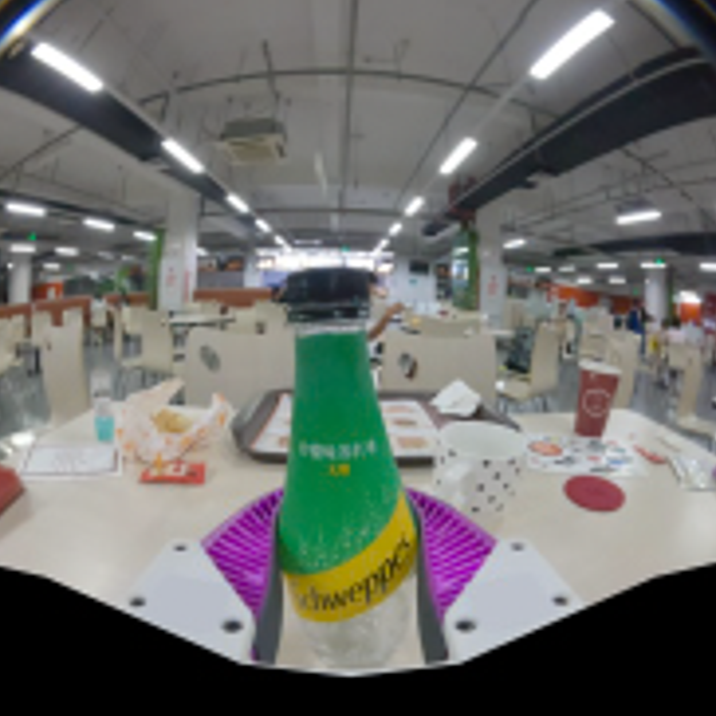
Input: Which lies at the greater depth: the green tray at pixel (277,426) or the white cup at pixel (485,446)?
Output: green tray
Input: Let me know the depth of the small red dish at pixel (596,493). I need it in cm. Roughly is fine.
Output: 32
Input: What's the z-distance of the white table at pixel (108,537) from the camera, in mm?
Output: 212
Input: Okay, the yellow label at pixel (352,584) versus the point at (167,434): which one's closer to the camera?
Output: yellow label at pixel (352,584)
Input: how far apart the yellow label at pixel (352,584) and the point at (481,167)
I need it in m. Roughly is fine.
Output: 6.24
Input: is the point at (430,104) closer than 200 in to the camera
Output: Yep
